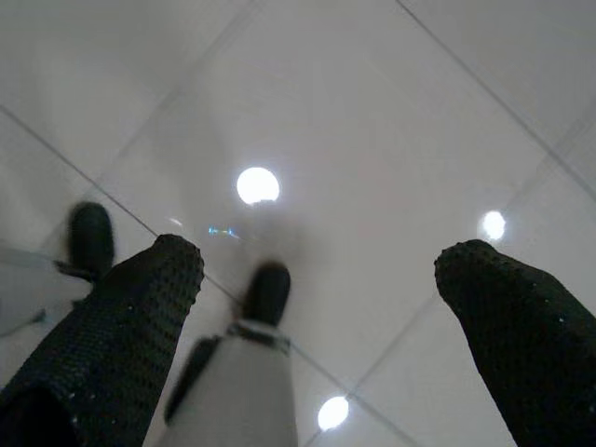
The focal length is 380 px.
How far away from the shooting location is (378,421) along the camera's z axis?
0.65 meters

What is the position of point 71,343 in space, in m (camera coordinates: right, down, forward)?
(-0.036, 0.020, 0.060)

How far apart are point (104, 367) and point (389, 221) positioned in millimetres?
604

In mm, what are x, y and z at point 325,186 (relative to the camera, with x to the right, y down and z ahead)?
(53, -55, 626)

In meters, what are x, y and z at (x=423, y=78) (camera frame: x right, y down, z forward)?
(0.218, -0.237, 0.623)

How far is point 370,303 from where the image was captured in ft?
2.09

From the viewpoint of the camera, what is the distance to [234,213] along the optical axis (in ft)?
2.04

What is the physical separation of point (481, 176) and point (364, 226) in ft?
0.73

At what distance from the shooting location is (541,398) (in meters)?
0.06

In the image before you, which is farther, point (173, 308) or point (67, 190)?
point (67, 190)

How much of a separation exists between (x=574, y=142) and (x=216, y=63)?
62.7 cm

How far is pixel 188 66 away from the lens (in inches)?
23.76

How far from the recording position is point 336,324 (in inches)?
25.06

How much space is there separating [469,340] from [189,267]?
0.07 meters

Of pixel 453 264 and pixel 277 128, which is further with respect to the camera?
pixel 277 128

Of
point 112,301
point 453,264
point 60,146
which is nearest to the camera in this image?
point 112,301

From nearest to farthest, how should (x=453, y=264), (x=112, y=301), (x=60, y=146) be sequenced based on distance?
(x=112, y=301)
(x=453, y=264)
(x=60, y=146)

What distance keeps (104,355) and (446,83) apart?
0.68 meters

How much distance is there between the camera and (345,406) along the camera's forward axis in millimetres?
647

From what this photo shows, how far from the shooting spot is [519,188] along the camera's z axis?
643mm

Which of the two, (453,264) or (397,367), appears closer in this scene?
(453,264)

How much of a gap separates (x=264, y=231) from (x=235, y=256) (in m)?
0.07

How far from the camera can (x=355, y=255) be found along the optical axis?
2.070ft
